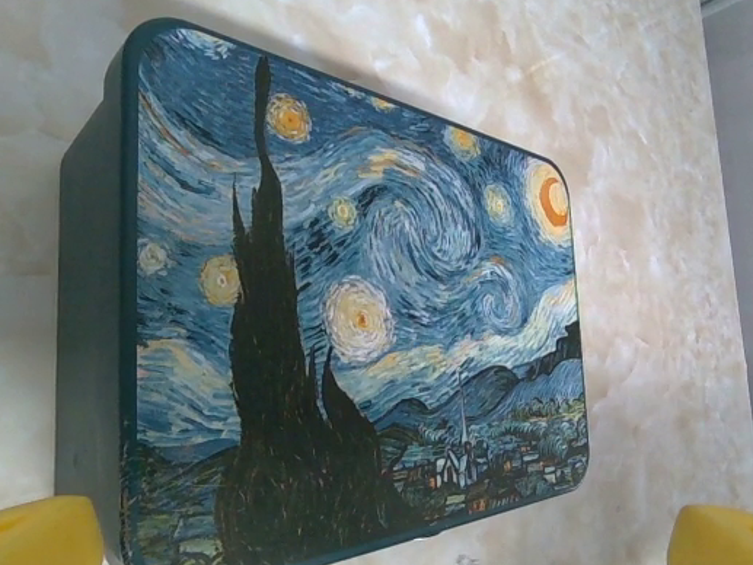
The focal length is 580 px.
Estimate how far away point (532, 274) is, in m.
0.210
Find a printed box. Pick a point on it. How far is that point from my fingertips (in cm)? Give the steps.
Where the fingertips would meet: pixel (385, 529), depth ≈ 9.4 cm
Printed box: pixel (360, 300), depth ≈ 15.5 cm
Forward = object depth - fingertip depth = 15.5 - 9.4 = 6.1 cm
Right of the fingertips ≈ -0.6 cm
Down from the fingertips ≈ -4.0 cm
Straight-line distance = sqrt(forward^2 + right^2 + down^2) = sqrt(6.1^2 + (-0.6)^2 + (-4.0)^2) = 7.3 cm
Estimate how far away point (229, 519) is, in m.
0.124
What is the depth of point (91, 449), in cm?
13.1
